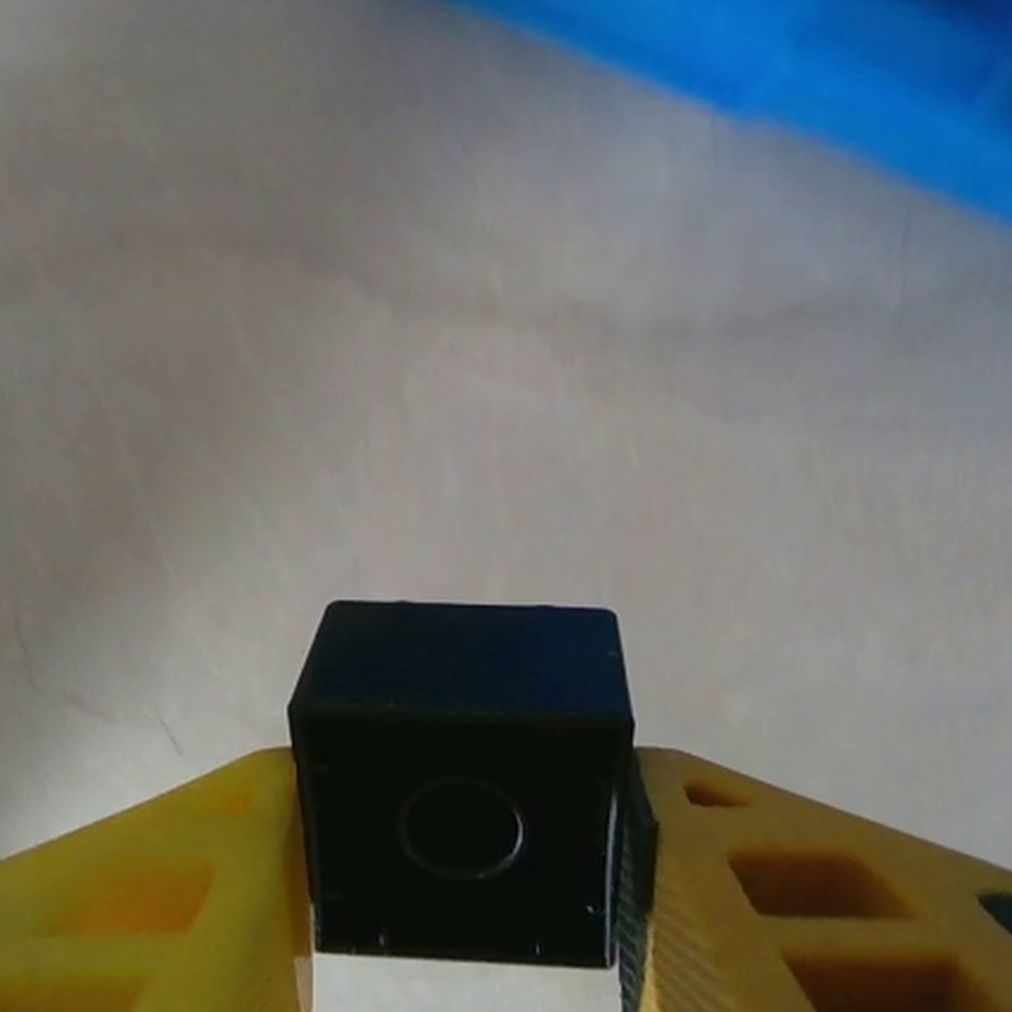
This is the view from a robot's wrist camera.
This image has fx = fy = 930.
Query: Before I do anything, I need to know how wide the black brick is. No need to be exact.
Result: That'd be about 0.03 metres.
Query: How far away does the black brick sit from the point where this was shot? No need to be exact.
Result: About 0.08 metres from the camera.
